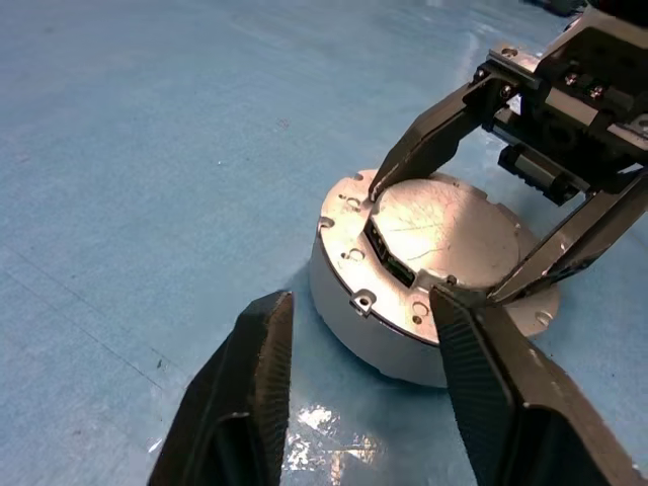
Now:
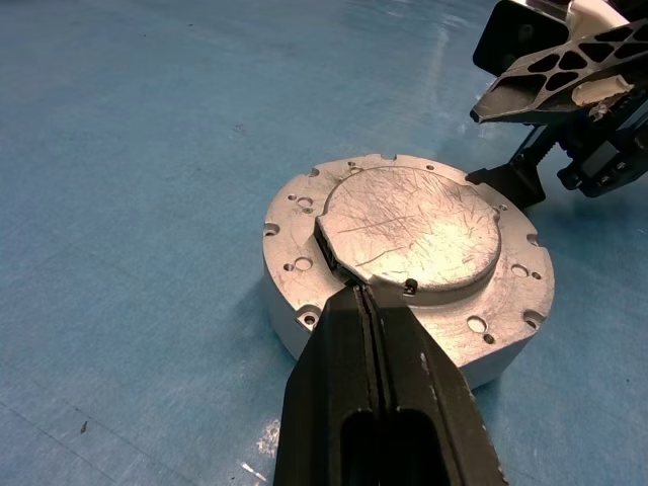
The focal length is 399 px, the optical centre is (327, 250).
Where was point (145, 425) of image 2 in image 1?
hidden
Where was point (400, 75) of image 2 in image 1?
[431, 83]
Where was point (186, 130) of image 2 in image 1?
[236, 121]
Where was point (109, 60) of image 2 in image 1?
[165, 49]
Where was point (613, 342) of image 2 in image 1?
[603, 342]
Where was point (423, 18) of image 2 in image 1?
[457, 26]
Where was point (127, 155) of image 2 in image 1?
[184, 140]
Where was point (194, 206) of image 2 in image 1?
[244, 191]
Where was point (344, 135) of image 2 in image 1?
[377, 137]
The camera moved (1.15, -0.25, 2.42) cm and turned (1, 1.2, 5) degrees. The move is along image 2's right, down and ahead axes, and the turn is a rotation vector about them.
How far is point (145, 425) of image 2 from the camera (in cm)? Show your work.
In image 1: hidden, so can't triangulate
Depth by eye ≈ 11.3 cm
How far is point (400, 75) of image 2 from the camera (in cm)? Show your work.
In image 1: (431, 83)
Lens distortion: small
With the camera's turn undone = (431, 83) rotated by (-1, -1.2, -5) degrees = (407, 84)
Disparity in y = 84 - 75 = 9 px, too small to triangulate
Depth by eye ≈ 34.7 cm
